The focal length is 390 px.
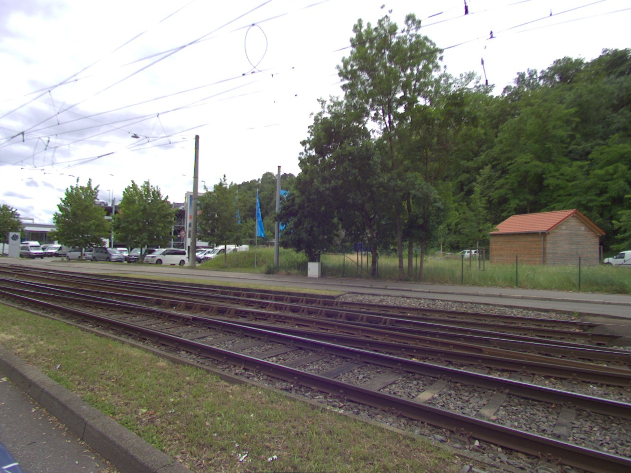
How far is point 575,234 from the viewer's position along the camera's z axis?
32.7 metres

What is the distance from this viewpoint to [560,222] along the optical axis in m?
31.9

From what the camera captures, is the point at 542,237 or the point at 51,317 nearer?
the point at 51,317

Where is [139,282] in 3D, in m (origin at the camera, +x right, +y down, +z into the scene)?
(-8.48, 2.17, 18.39)

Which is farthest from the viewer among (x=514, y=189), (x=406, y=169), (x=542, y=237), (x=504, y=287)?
(x=514, y=189)

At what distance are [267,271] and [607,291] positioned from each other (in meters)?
19.3

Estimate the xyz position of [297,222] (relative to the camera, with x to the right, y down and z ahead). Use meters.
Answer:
(-1.26, -0.89, 26.63)

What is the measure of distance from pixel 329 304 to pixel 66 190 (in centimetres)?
4467

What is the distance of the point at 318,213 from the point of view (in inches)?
1020

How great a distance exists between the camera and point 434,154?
22.0 metres

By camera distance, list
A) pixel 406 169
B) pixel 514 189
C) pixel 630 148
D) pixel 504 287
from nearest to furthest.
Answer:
1. pixel 504 287
2. pixel 406 169
3. pixel 630 148
4. pixel 514 189

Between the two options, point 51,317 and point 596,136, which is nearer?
point 51,317

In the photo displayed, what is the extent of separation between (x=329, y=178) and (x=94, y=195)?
37291 mm

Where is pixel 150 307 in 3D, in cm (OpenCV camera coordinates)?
(-480, 199, 1113)

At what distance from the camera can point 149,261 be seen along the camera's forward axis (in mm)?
41763

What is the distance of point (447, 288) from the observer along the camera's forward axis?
20287 millimetres

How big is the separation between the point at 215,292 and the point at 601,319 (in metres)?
12.4

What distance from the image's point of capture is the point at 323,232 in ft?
83.6

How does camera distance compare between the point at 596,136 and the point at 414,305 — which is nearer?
the point at 414,305

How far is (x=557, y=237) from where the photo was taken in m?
32.0

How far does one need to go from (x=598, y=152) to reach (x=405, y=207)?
128 feet

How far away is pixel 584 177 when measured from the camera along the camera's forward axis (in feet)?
161

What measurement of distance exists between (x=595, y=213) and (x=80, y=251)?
2257 inches
